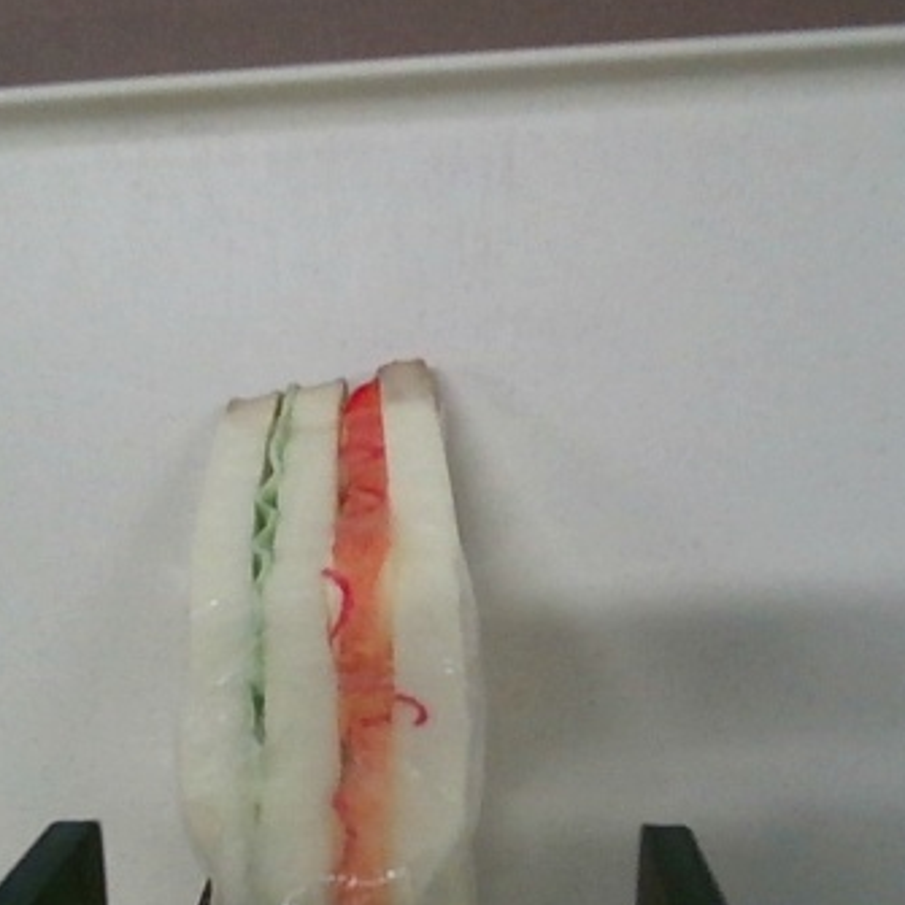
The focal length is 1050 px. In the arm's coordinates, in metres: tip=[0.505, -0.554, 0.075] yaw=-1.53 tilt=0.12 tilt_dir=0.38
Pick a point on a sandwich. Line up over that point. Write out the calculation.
Sandwich: pixel (328, 773)
Spot straight below the gripper: (378, 852)
Gap right in the picture ≈ -0.008 m
Gap up in the picture ≈ 0.012 m
Picture right, in the arm's axes = (cos(yaw), sin(yaw)) = (cos(-1.53), sin(-1.53)) = (0.041, -0.999)
Picture up, in the arm's axes = (-sin(yaw), cos(yaw)) = (0.999, 0.041)
Move = gap right * picture right + gap up * picture up = -0.008 * (0.041, -0.999) + 0.012 * (0.999, 0.041) = (0.012, 0.008) m
Goal = tip + move = (0.505, -0.554) + (0.012, 0.008) = (0.517, -0.546) m
Distance to move = sqrt(0.012^2 + 0.008^2) = 0.014 m
Lined up before moving (within 0.02 m)? 0.014 < 0.02, so yes
